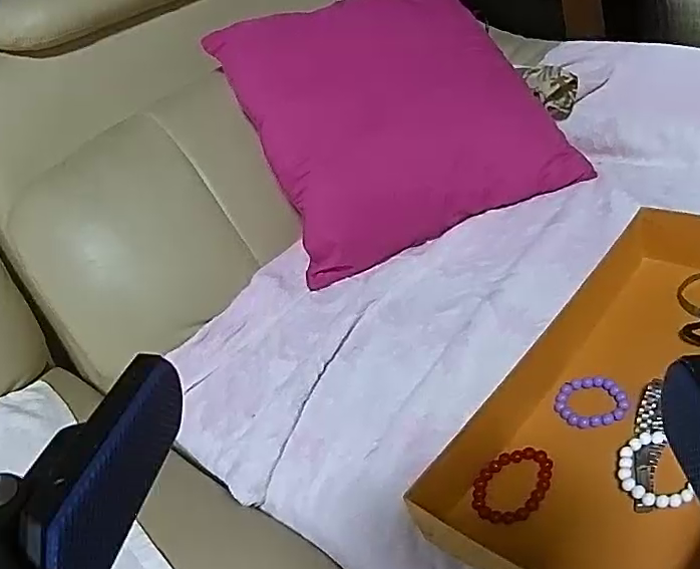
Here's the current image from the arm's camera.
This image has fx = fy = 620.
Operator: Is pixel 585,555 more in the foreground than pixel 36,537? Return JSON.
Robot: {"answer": false}
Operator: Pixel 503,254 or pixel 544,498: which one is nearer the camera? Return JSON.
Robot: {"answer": "pixel 544,498"}
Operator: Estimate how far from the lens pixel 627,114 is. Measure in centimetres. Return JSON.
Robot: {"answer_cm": 79}
